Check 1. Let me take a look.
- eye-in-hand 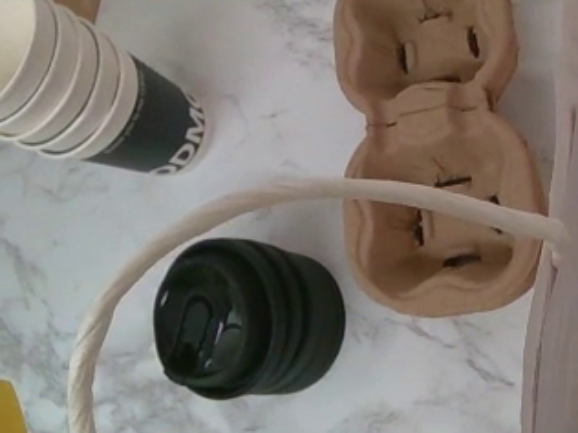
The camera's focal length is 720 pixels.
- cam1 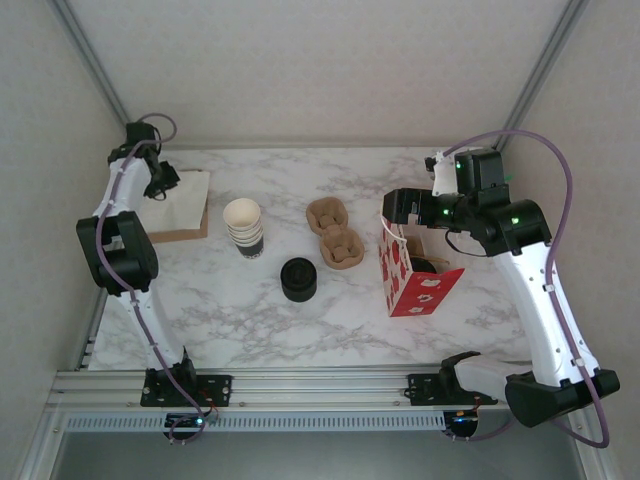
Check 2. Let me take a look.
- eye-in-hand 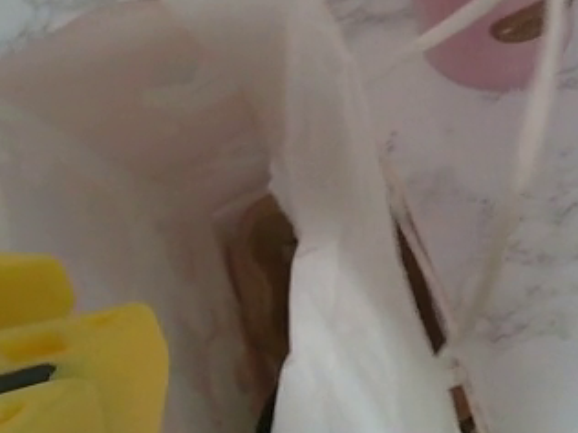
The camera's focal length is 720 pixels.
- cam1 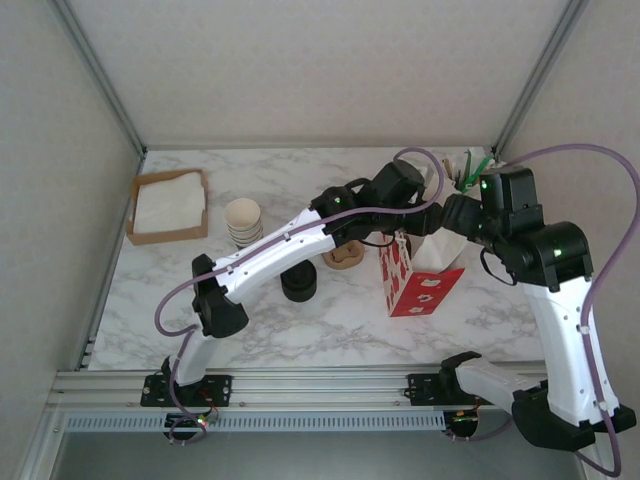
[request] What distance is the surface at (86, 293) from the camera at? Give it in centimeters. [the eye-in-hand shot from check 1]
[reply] The camera is separated from the surface at (86, 293) by 58.1 centimetres.
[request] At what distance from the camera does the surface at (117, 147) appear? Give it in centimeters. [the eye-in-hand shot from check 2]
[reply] Seen from the camera, the surface at (117, 147) lies at a depth of 31.8 centimetres.
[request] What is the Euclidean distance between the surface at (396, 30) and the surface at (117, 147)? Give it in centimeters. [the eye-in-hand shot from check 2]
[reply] The surface at (396, 30) and the surface at (117, 147) sit about 24.8 centimetres from each other.
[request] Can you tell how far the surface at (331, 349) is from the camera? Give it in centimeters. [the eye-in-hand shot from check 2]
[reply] The range from the camera to the surface at (331, 349) is 23.3 centimetres.
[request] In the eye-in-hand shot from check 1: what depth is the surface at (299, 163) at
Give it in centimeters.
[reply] Relative to the camera, the surface at (299, 163) sits at a depth of 50.2 centimetres.
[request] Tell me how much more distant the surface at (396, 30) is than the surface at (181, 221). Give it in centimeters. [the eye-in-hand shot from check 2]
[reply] From the viewpoint, the surface at (396, 30) is farther than the surface at (181, 221) by approximately 9.9 centimetres.
